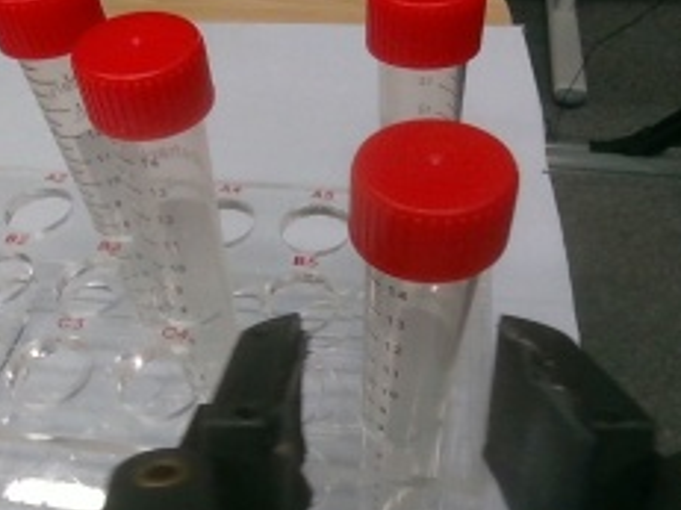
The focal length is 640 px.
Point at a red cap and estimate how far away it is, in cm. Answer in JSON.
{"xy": [434, 193], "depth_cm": 7.6}
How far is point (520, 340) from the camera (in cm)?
9.4
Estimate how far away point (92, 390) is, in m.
0.134
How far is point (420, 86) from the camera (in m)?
0.116
